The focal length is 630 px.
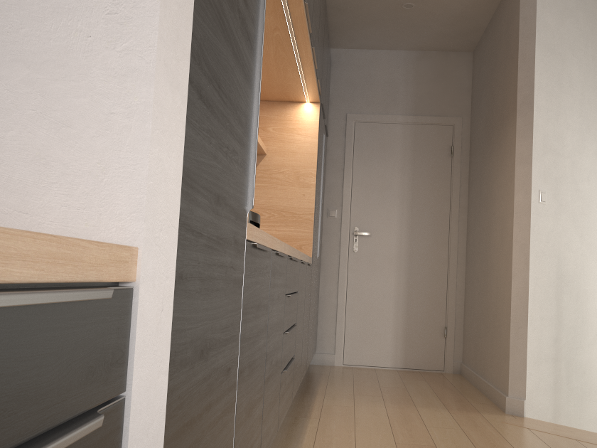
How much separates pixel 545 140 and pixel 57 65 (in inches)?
137

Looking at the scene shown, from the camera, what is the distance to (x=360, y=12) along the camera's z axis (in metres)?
4.69

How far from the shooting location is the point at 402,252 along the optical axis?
5.26 metres

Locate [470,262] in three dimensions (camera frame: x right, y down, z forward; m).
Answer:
(1.37, 0.30, 4.99)

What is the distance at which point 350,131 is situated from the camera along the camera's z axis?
538 cm

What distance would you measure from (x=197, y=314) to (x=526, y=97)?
3213 millimetres

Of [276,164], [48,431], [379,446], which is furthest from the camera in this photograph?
[276,164]

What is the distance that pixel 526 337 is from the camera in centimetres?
358

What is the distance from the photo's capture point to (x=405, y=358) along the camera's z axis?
17.0 ft

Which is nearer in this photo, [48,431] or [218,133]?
[48,431]

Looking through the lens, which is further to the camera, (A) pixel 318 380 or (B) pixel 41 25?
(A) pixel 318 380

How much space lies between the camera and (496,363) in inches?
156

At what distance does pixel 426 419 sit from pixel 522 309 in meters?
0.87

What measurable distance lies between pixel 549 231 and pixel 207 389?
312cm

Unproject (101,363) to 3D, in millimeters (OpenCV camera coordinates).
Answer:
(-205, 145, 655)

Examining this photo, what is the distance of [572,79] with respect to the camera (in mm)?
4010

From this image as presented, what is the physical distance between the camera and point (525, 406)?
140 inches

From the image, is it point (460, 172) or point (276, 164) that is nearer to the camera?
point (276, 164)

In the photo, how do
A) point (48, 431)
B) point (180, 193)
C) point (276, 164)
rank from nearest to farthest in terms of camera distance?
point (48, 431)
point (180, 193)
point (276, 164)

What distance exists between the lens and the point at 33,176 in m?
0.77

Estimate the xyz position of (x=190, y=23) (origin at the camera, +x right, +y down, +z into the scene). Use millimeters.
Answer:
(-156, -292, 919)

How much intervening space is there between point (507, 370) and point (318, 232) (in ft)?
5.40

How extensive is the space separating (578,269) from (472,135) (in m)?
1.61
